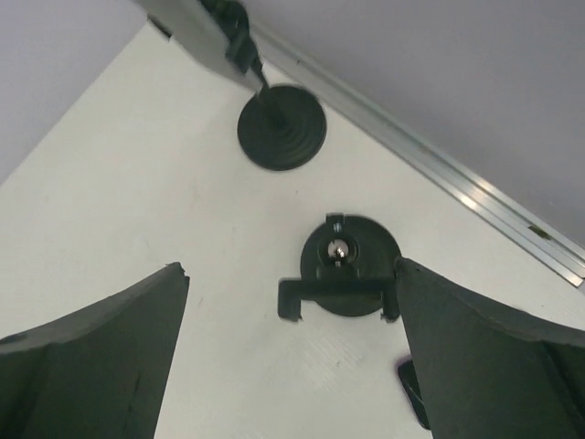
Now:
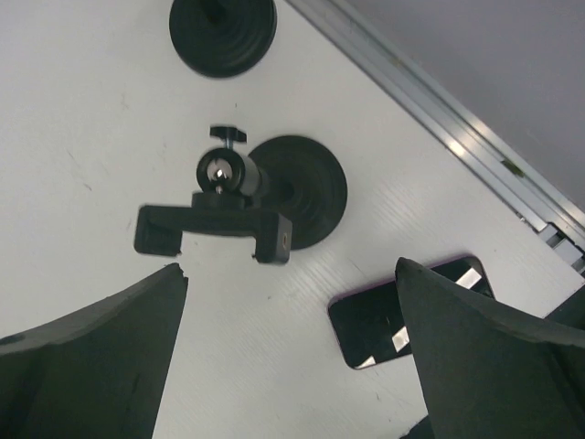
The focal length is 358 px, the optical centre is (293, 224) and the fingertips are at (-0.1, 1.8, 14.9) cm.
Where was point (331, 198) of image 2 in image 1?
[389, 267]
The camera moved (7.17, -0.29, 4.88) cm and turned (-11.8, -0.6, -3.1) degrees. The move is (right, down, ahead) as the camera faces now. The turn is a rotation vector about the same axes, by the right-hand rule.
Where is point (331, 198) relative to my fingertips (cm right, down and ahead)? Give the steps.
Match in image 1: (389, 267)
Lens distortion: small
Without the rotation = (389, 267) rotated by (11.8, 0.6, 3.1) degrees = (392, 198)
Disparity in x = 392 - 331 = 61 px
Pixels from centre = 392 - 293 = 99 px
Depth = (focal length * move right - pixels from centre * move ahead) / disparity = (358 * 7.17 - 99 * 4.88) / 61 = (2566.86 - 483.12) / 61 = 2083.74 / 61 = 34.2 cm
Right of the camera = (x - centre x) * depth / focal length = (331 - 293) * 34.2 / 358 = 3.6 cm
Down from the camera = (y - centre y) * depth / focal length = (198 - 224) * 34.2 / 358 = -2.5 cm
From the fingertips = (right, down, depth) - fingertips = (3.6, -2.5, 34.2) - (-0.1, 1.8, 14.9) = (3.7, -4.3, 19.3) cm
Between the fingers? no
